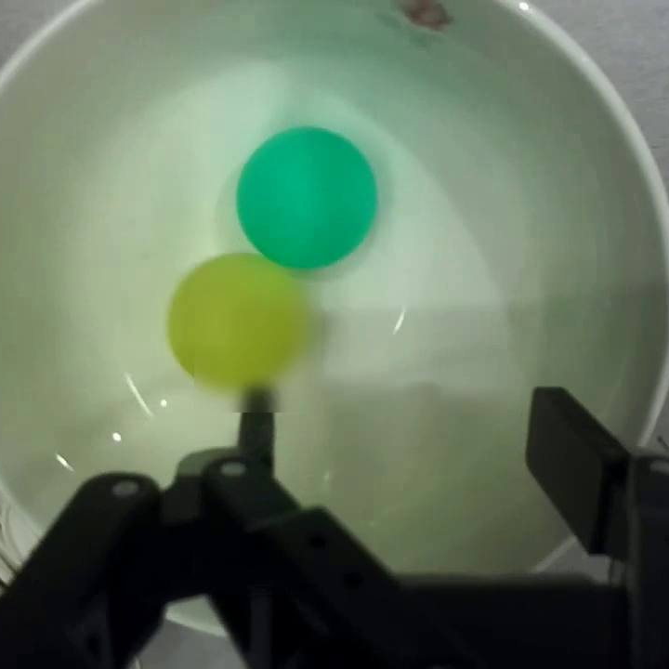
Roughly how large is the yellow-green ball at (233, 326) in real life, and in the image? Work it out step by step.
Actual size ≈ 4.8 cm
Edges: (190, 375), (286, 268)
Size in pixels = √((286 − 190)² + (375 − 268)²) = 144 px
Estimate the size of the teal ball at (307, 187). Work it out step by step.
Actual size ≈ 4.3 cm
Edges: (307, 126), (307, 269)
Size in pixels = 269 − 126 = 143 px
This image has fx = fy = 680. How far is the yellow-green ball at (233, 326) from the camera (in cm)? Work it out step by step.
Depth = focal length × actual size ÷ size in pixels = 680 × 4.8 ÷ 144 = 22.7 cm
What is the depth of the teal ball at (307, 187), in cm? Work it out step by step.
Depth = focal length × actual size ÷ size in pixels = 680 × 4.3 ÷ 143 = 20.4 cm
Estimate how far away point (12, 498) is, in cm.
19.1
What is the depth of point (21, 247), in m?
0.192
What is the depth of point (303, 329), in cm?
22.8
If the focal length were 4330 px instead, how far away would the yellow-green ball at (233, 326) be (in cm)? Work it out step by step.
Depth = focal length × actual size ÷ size in pixels = 4330 × 4.8 ÷ 144 = 144.3 cm
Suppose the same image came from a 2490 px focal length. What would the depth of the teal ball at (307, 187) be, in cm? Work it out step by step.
Depth = focal length × actual size ÷ size in pixels = 2490 × 4.3 ÷ 143 = 74.9 cm
